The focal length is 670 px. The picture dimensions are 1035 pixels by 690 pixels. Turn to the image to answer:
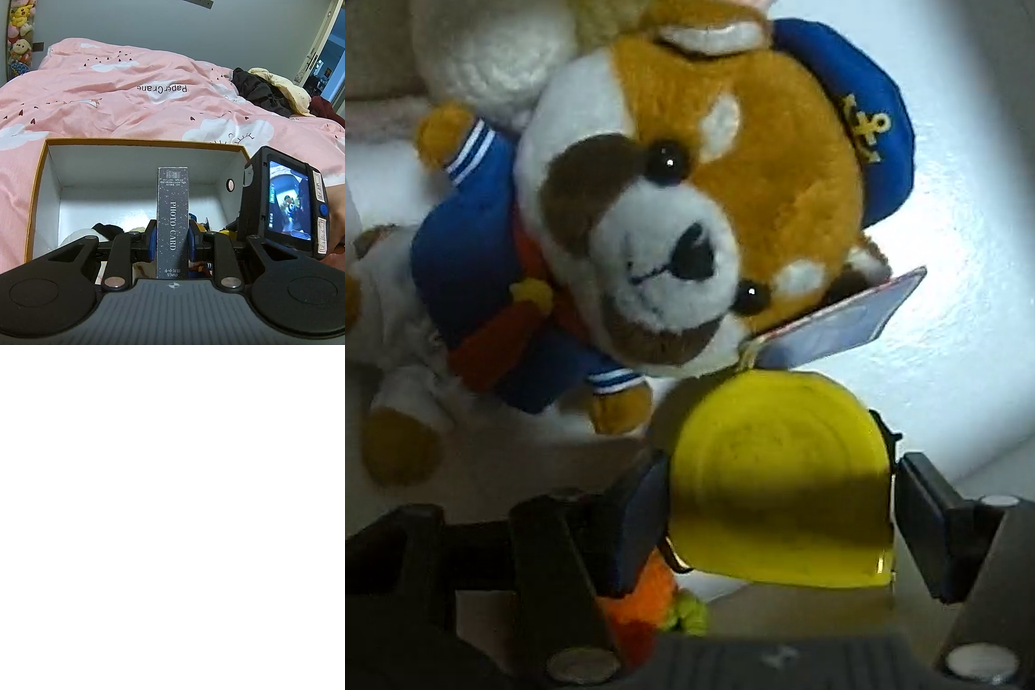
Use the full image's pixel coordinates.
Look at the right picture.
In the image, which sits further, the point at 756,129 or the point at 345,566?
the point at 756,129

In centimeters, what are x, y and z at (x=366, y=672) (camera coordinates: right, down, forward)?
(-3.1, 3.1, 5.3)

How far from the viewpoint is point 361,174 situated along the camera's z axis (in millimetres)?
165

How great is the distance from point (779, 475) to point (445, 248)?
7.9cm

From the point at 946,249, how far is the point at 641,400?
3.67 inches

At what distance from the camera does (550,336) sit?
134 mm

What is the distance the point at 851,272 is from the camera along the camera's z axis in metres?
0.131

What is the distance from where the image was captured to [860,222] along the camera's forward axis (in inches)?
4.86

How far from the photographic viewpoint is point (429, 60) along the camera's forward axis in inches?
4.62

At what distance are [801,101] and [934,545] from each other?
78 mm

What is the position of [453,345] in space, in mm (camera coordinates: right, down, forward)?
(-48, 1, 131)

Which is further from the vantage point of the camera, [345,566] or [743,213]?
[743,213]

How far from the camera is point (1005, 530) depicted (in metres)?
0.086

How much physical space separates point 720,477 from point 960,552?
0.054 meters

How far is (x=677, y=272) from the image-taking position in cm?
11.1

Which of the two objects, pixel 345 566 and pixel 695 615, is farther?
pixel 695 615

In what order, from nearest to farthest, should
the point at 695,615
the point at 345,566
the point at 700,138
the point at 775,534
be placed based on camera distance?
the point at 345,566, the point at 700,138, the point at 775,534, the point at 695,615

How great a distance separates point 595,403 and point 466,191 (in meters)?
0.060

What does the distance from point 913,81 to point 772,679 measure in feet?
0.551

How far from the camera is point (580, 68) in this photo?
11.2cm

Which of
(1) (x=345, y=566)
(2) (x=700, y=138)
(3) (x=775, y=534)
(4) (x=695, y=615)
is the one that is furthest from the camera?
(4) (x=695, y=615)

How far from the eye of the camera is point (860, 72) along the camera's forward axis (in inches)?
4.51

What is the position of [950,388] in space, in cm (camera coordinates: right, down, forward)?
(7.3, 1.3, 18.3)
